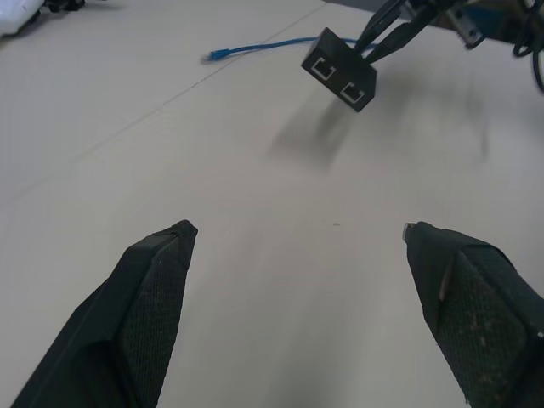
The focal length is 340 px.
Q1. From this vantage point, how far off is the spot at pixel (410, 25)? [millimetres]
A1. 287mm

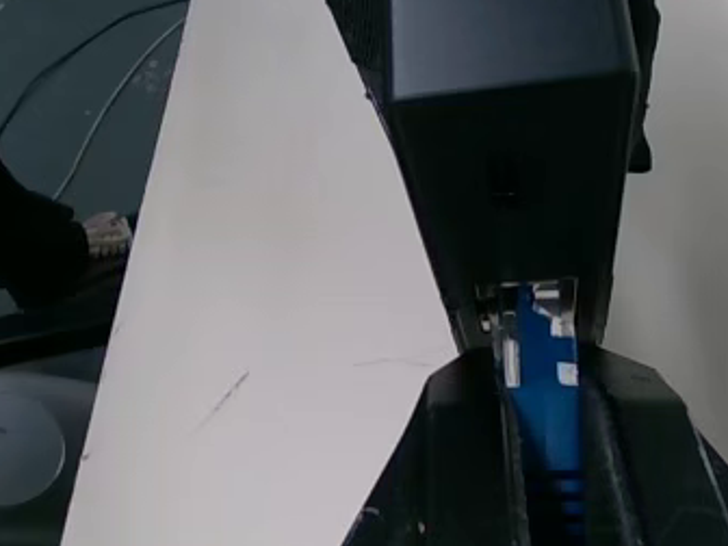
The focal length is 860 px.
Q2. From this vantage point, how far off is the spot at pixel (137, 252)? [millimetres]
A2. 269mm

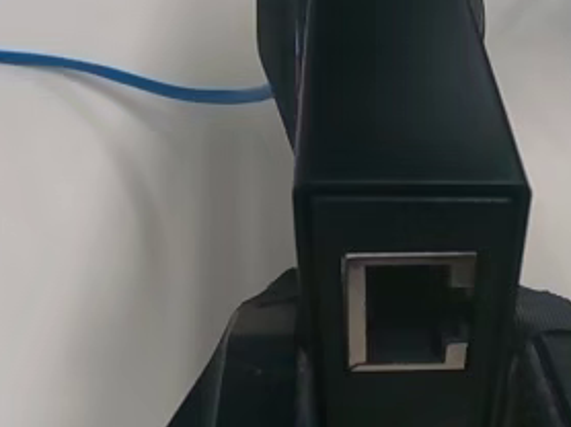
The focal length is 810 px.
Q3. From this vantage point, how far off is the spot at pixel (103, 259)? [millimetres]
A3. 273mm

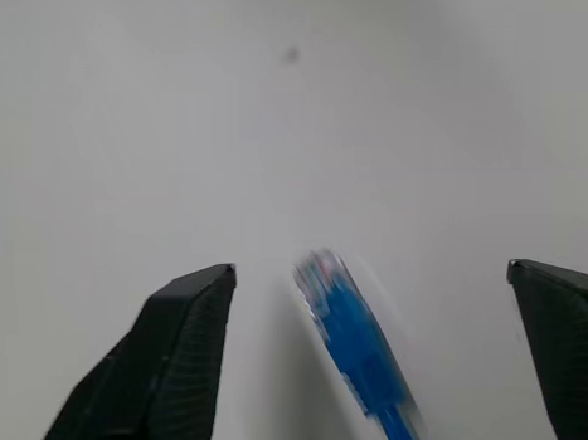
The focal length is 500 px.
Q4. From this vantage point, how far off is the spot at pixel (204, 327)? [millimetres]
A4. 81mm

